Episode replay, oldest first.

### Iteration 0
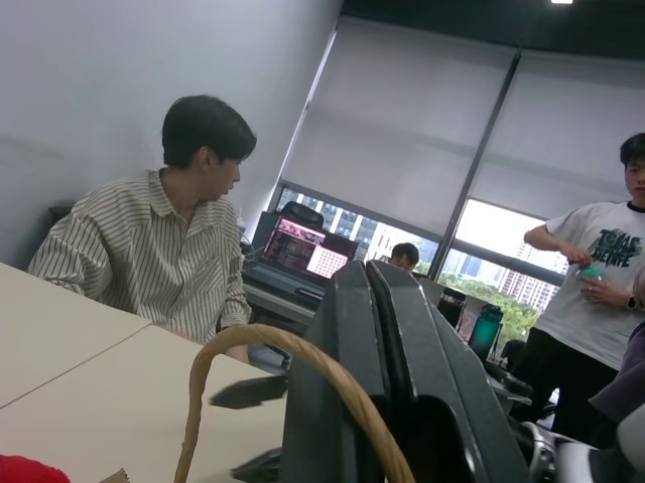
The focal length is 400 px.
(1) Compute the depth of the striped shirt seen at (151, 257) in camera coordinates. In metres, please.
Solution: 0.978 m
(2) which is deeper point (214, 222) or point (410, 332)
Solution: Point (214, 222)

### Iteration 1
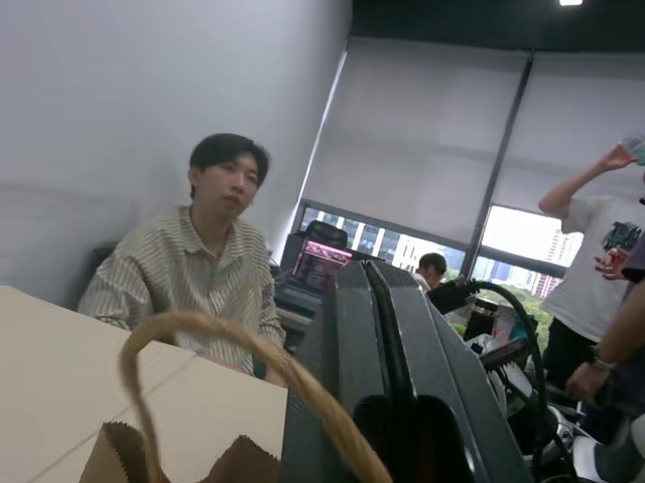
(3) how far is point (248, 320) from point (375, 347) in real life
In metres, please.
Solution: 1.078 m
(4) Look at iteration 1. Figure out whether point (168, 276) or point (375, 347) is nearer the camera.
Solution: Point (375, 347)
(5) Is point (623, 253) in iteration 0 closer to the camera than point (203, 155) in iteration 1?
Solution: No
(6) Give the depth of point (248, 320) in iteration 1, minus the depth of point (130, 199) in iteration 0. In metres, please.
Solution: 0.147 m
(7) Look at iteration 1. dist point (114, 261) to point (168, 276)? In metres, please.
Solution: 0.133 m
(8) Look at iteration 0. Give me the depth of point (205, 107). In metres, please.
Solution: 0.883 m
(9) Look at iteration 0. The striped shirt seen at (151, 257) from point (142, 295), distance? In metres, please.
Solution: 0.101 m
